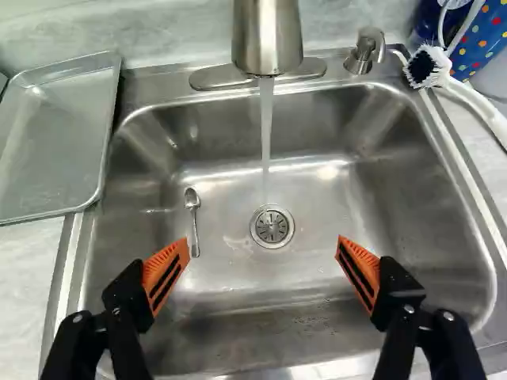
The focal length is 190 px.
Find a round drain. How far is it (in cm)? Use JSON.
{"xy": [272, 223], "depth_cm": 48.4}
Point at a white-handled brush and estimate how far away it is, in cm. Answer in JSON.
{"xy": [426, 70], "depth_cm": 30.7}
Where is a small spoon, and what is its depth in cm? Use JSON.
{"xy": [192, 202], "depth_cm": 47.8}
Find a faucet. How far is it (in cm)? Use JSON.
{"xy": [367, 43], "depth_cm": 31.4}
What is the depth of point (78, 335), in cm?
9.1
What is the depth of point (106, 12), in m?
0.303
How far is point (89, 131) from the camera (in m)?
0.309
